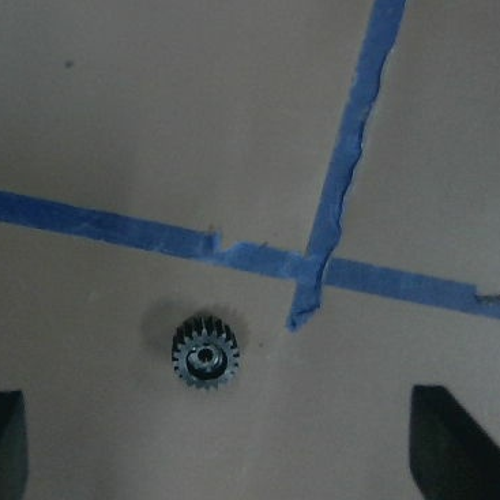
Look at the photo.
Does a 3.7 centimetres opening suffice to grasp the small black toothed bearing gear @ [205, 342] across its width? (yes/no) Yes
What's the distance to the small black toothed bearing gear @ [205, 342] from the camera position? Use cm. About 20.2 centimetres
